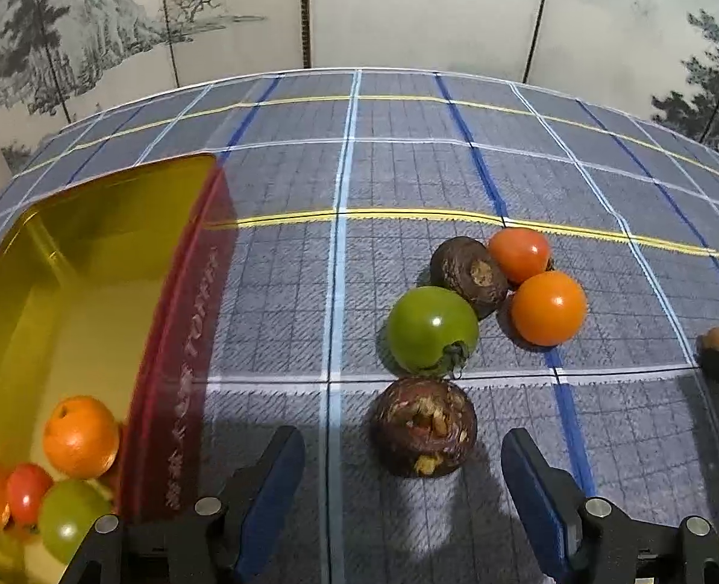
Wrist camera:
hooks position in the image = No hooks visible.
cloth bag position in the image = Not in the image.
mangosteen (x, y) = (x=423, y=428)
